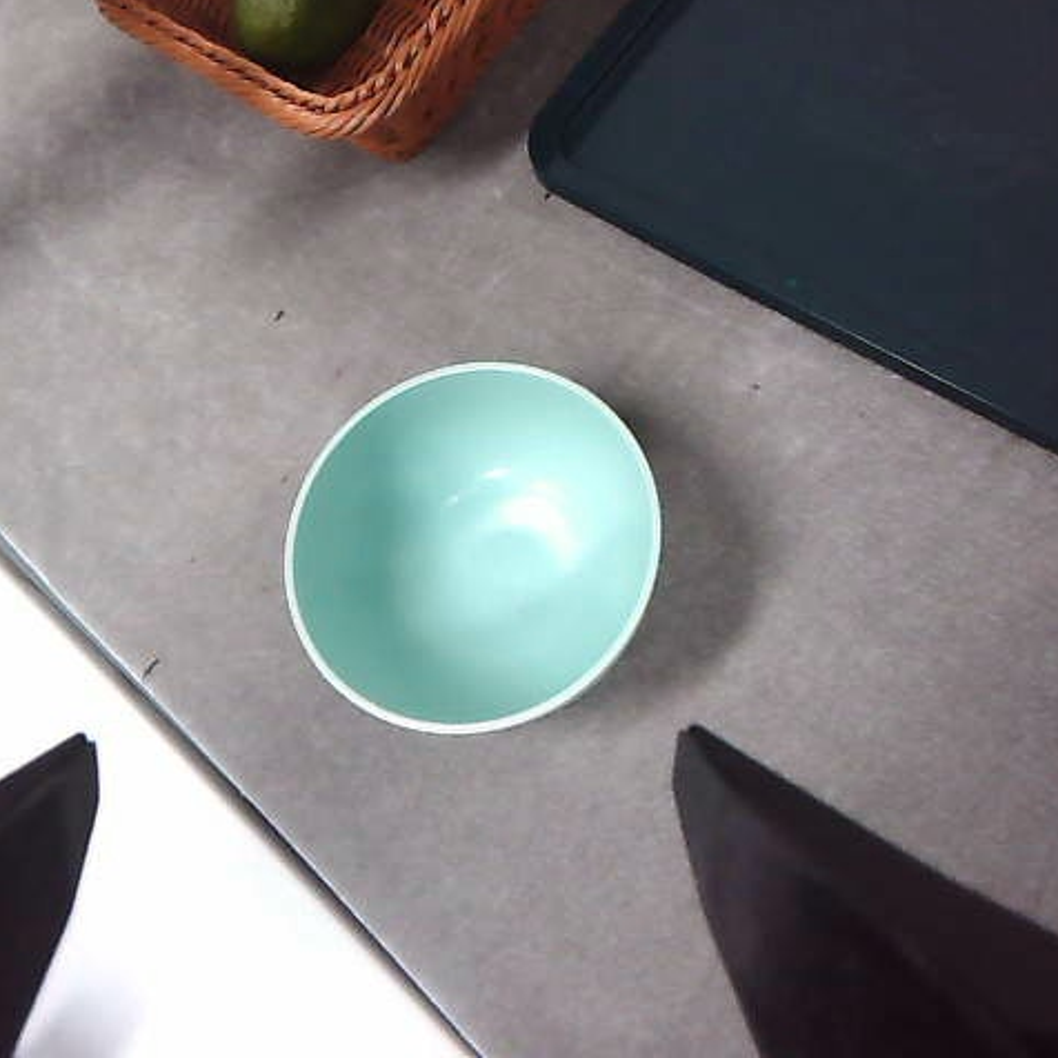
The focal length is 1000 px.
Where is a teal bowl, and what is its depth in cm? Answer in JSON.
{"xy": [470, 545], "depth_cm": 36.2}
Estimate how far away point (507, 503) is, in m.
0.360
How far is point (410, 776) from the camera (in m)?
0.347
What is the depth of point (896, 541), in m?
0.315
